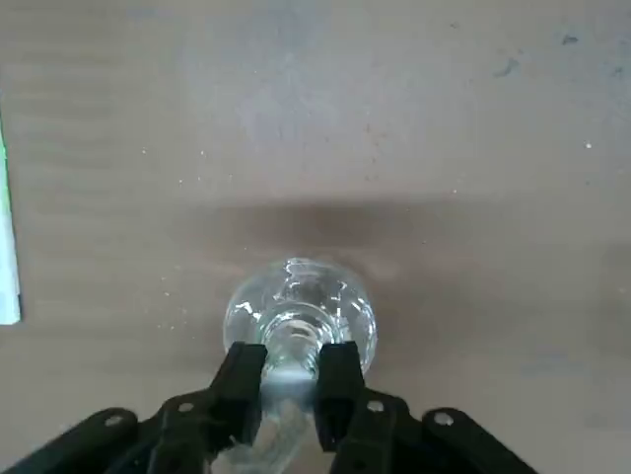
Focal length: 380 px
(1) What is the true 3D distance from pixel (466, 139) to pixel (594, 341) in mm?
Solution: 152 mm
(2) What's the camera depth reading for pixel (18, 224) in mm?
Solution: 233 mm
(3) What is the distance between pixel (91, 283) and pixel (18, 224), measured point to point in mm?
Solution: 56 mm
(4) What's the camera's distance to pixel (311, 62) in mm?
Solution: 209 mm
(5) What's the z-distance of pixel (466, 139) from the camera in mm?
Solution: 215 mm
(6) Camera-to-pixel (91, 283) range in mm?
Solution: 239 mm
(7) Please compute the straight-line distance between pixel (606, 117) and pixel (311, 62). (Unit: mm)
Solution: 167 mm
